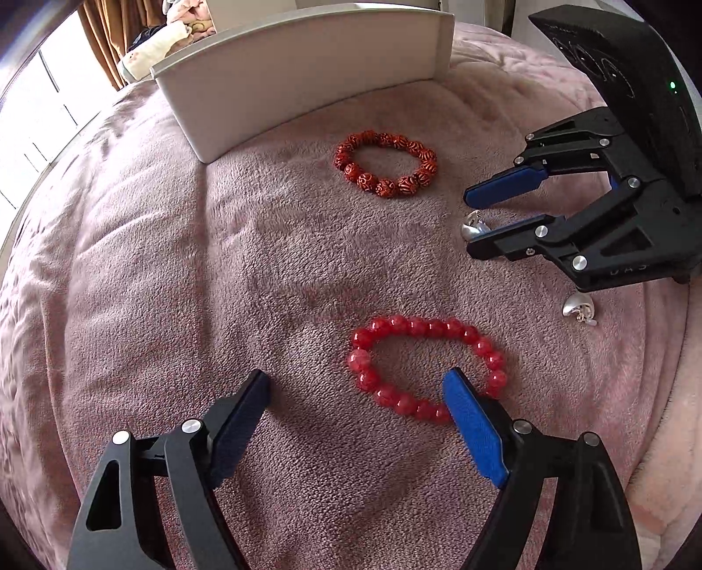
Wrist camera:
Give me the depth of the point at [349, 136]. In cm, please. Roughly is fine. Answer in JSON.
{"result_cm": 17}
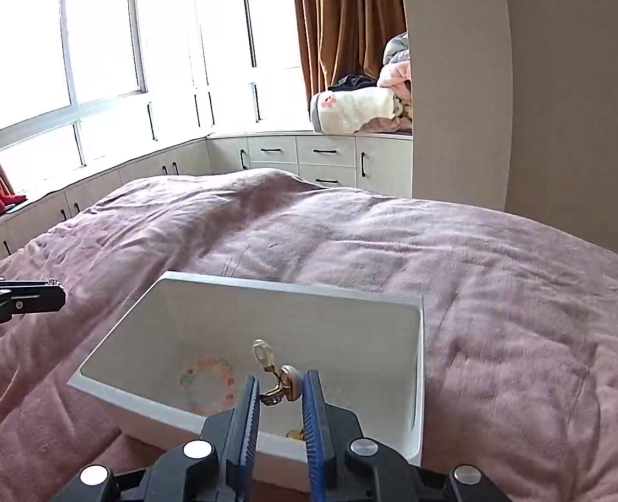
Give me the depth of the point at [237, 14]. In cm, please. Roughly is fine. Answer in JSON.
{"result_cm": 227}
